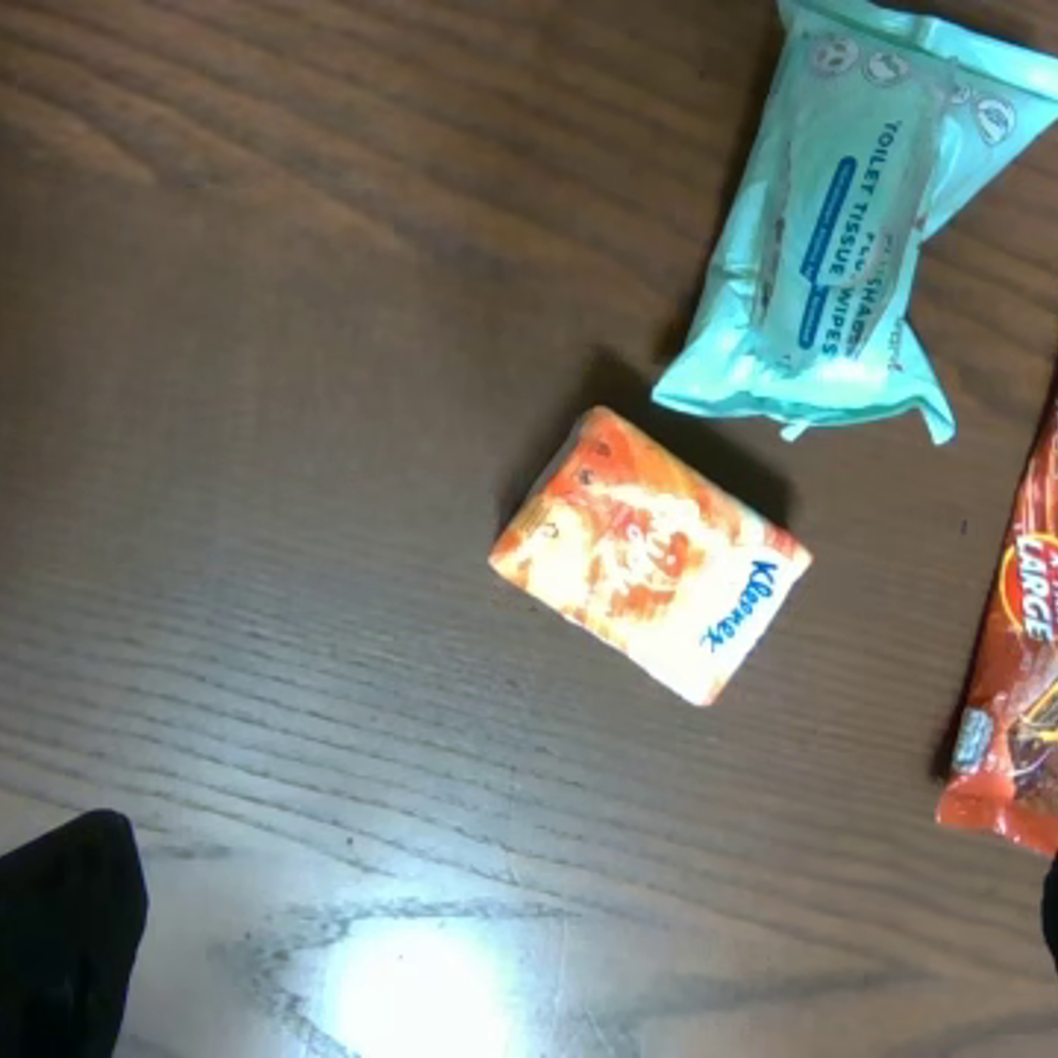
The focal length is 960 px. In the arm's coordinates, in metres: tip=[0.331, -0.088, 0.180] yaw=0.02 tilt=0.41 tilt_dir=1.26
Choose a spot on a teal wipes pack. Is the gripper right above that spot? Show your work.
Teal wipes pack: pixel (912, 104)
Going straight down, the gripper lands at: (493, 600)
Error right in the picture: about 0.103 m
Error up in the picture: about 0.133 m
Picture right, in the arm's axes = (cos(yaw), sin(yaw)) = (cos(0.02), sin(0.02)) = (1.000, 0.020)
Picture up, in the arm's axes = (-sin(yaw), cos(yaw)) = (-0.020, 1.000)
Move = error right * picture right + error up * picture up = 0.103 * (1.000, 0.020) + 0.133 * (-0.020, 1.000) = (0.100, 0.135) m
Goal = tip + move = (0.331, -0.088) + (0.100, 0.135) = (0.431, 0.047) m
Length of the move = sqrt(0.100^2 + 0.135^2) = 0.168 m
Lined up (within 0.02 m)? 0.168 >= 0.02, so no
